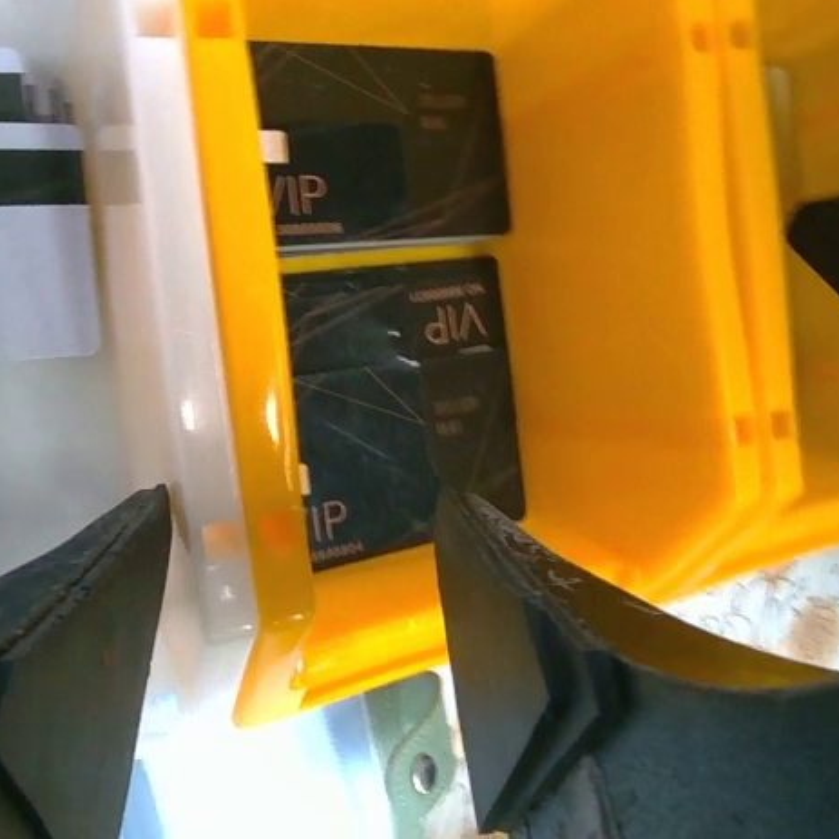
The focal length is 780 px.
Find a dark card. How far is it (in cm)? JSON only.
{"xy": [392, 176], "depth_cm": 21.9}
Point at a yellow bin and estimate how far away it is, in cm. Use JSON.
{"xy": [675, 330], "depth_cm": 18.0}
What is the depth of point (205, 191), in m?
0.132
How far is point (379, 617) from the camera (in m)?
0.191
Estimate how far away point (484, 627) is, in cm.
11.1
